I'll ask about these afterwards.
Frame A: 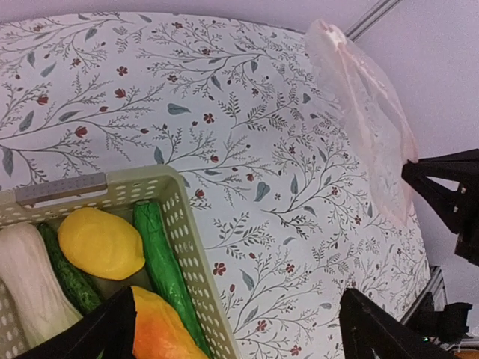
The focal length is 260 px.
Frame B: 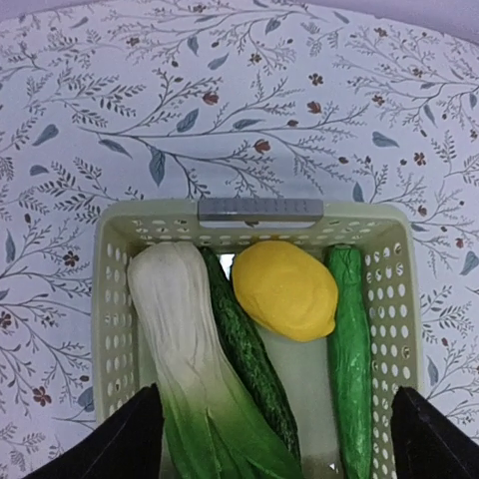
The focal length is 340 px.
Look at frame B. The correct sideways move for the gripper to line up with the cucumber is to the right.
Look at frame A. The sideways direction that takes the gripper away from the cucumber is right.
